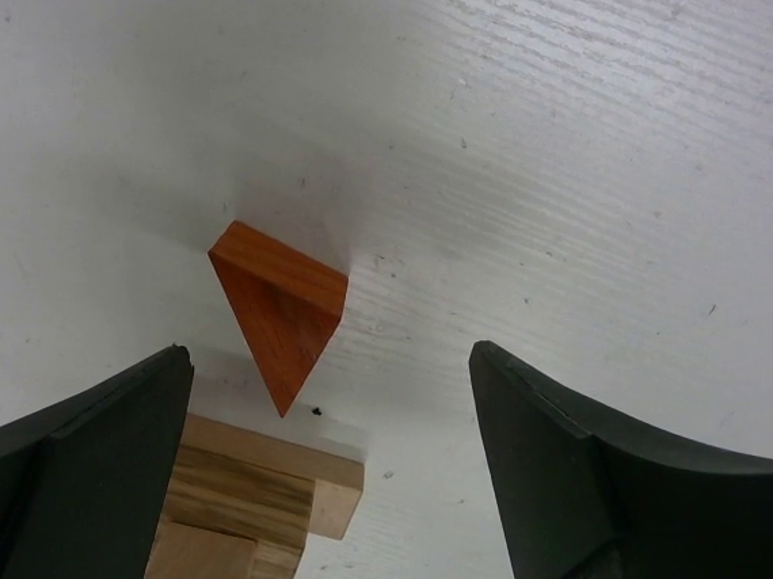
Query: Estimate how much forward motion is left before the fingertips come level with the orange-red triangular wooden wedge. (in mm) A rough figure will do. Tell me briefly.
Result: The orange-red triangular wooden wedge: 13 mm.
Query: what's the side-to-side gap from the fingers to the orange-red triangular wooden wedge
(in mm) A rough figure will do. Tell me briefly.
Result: Close to 12 mm left.
